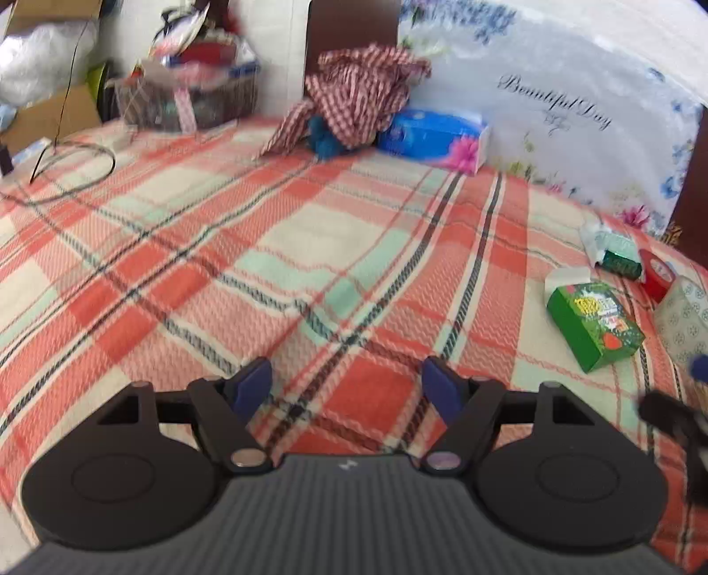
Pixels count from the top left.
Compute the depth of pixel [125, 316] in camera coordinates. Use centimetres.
17.2

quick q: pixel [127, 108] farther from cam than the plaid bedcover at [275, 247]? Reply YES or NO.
YES

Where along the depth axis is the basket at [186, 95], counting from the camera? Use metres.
0.415

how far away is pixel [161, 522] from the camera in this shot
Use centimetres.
3.8

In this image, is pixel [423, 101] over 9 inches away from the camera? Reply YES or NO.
YES

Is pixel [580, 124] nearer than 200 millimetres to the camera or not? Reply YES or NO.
NO

